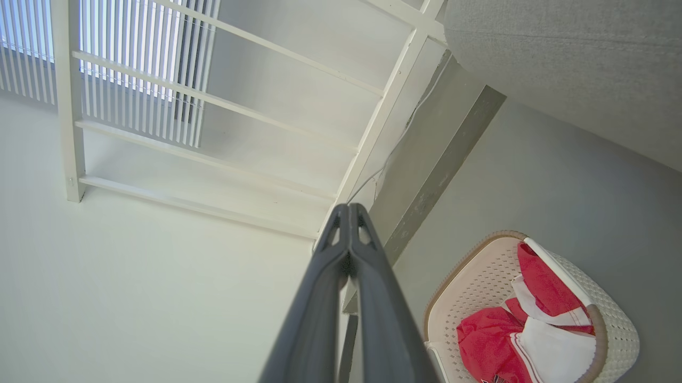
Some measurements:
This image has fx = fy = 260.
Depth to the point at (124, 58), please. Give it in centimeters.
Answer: 70.2 cm
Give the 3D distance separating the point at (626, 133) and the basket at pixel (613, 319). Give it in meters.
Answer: 0.212 m
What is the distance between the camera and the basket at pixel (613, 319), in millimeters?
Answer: 273 mm
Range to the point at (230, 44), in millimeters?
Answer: 863 mm
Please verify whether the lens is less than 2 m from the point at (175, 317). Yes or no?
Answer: yes
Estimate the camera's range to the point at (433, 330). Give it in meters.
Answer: 0.491 m
